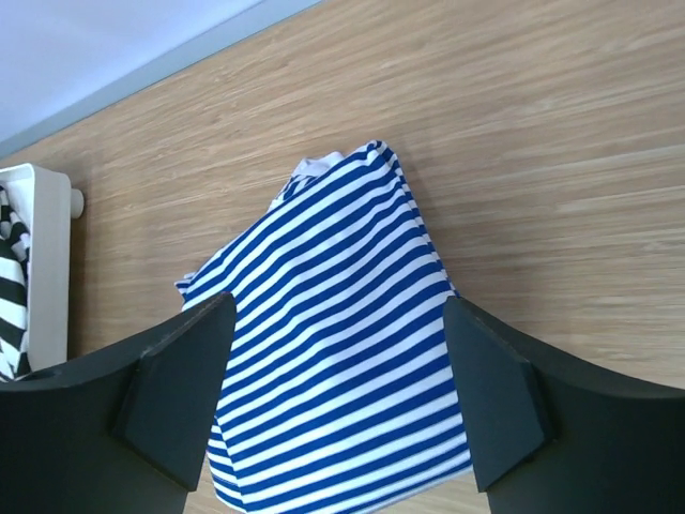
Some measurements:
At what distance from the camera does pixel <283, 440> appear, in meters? 0.229
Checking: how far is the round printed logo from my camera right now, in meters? round printed logo not found
